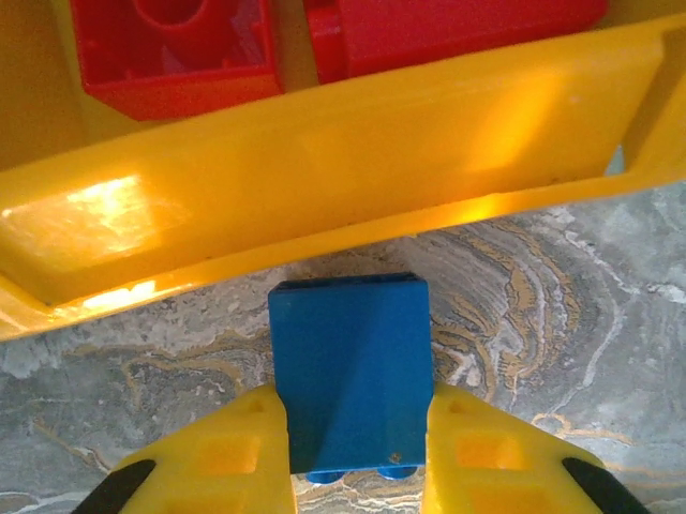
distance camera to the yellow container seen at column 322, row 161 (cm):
5
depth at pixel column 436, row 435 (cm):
7
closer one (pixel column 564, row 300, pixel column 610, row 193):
pixel column 610, row 193
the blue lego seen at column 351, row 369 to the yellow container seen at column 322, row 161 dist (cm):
5
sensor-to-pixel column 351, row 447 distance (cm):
8
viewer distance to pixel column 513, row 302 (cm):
10
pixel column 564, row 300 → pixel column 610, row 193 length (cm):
4
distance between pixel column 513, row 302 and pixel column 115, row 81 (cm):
9
